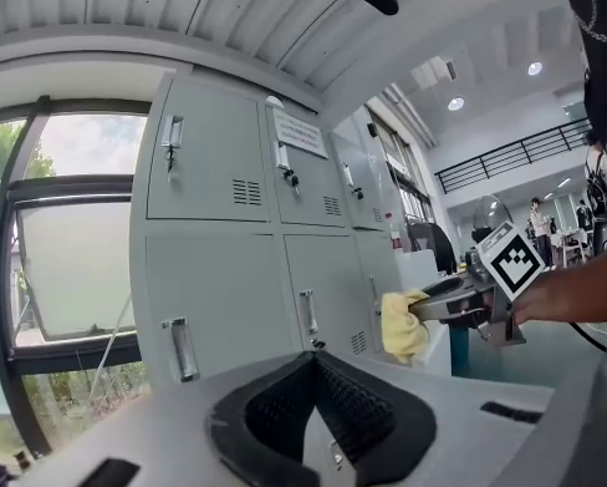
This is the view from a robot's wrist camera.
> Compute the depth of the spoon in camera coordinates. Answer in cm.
I don't see any spoon in this image.
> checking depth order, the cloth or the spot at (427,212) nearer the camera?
Looking at the cloth and the spot at (427,212), what sits nearer the lens is the cloth.
